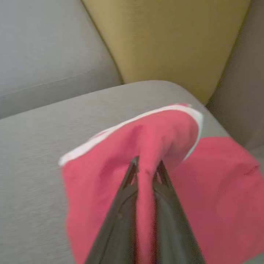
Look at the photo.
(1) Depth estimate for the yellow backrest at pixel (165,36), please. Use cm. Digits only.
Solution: 40.1
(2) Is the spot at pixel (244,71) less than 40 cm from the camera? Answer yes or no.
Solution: no
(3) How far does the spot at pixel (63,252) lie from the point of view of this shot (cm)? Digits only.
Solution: 18.8
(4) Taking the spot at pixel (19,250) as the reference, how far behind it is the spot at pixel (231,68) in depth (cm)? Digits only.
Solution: 35.6
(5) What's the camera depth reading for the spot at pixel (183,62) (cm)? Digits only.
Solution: 46.1
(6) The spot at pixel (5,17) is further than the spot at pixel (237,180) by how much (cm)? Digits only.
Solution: 38.5
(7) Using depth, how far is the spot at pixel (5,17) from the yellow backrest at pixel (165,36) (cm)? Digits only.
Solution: 52.6
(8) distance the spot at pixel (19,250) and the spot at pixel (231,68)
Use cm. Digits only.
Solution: 64.4
